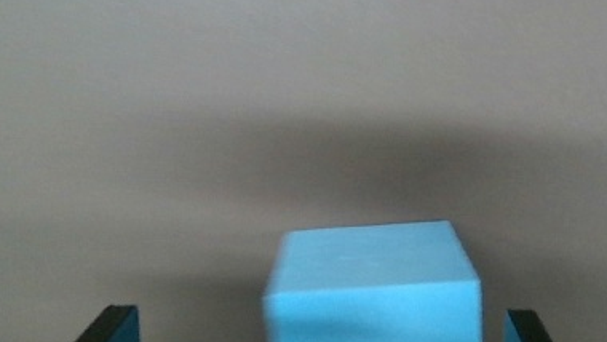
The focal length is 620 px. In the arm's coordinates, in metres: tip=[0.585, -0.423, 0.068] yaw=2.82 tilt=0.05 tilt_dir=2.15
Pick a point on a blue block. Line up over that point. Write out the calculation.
Blue block: at (374, 338)
Going straight down, the gripper lands at: (323, 321)
Gap right in the image ≈ 0.013 m
Gap up in the image ≈ -0.004 m
Image right, in the arm's axes = (cos(yaw), sin(yaw)) = (cos(2.82), sin(2.82)) = (-0.949, 0.316)
Image up, in the arm's axes = (-sin(yaw), cos(yaw)) = (-0.316, -0.949)
Move = gap right · image right + gap up · image up = 0.013 · (-0.949, 0.316) + (-0.004) · (-0.316, -0.949) = (-0.011, 0.008) m
Target = tip + move = (0.585, -0.423) + (-0.011, 0.008) = (0.574, -0.415) m
Length of the move = √((-0.011)² + 0.008²) = 0.014 m
Lined up to begin with (within 0.02 m)? 0.014 < 0.02, so yes
